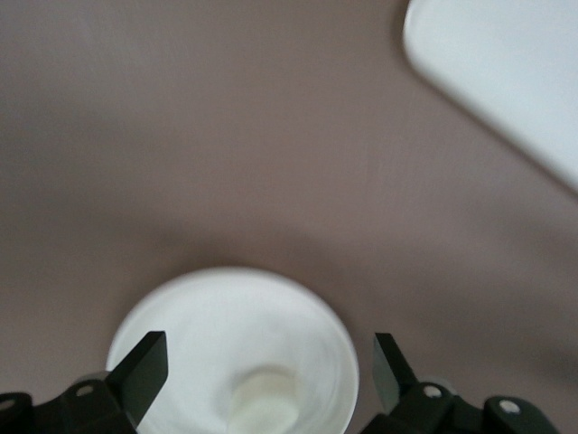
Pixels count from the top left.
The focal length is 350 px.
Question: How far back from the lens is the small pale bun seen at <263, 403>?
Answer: 28.1 centimetres

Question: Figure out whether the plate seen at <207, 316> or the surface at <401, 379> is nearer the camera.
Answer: The surface at <401, 379>

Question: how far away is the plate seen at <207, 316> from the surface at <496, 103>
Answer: 27.1 centimetres

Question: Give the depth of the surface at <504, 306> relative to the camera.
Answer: 29.4 centimetres

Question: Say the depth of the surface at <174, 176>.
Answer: 26.0 centimetres

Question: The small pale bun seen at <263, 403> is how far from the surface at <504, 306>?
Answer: 21.7 centimetres

